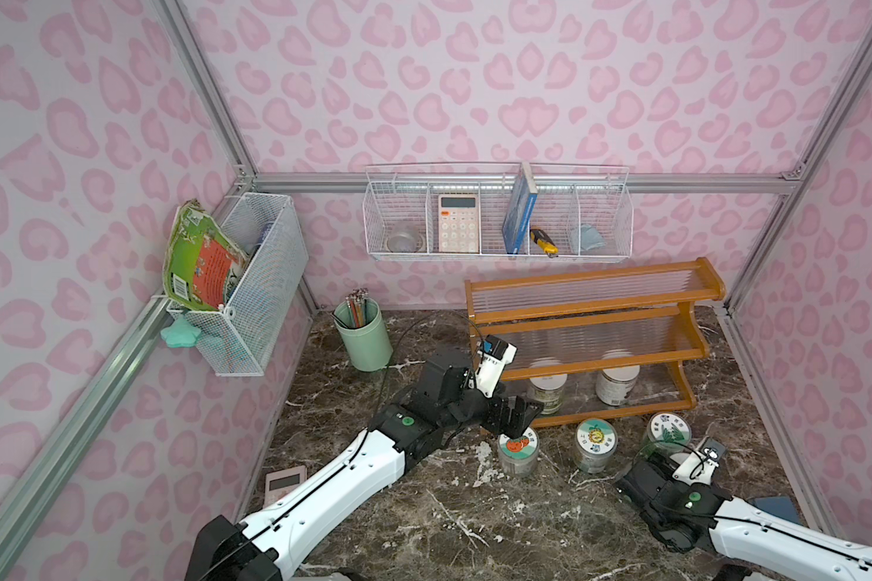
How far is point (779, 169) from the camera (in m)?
0.972
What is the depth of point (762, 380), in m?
1.117
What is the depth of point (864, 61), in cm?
78.6
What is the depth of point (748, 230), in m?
1.090
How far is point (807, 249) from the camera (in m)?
0.991
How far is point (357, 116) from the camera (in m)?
0.885
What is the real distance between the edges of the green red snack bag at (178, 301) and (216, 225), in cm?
16.8
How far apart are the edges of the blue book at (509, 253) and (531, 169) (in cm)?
18.1
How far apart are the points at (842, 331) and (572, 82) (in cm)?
73.6
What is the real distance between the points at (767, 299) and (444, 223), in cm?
84.2
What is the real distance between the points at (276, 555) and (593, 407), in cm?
75.0
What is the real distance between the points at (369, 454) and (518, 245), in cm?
57.5
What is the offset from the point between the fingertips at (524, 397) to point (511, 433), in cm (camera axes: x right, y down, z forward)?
-2.4, 4.4, -8.8
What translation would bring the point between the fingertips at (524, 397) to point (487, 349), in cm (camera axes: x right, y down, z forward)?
-6.1, -8.7, -9.5
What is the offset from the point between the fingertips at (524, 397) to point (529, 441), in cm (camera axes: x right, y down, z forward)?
1.6, 10.0, 10.1
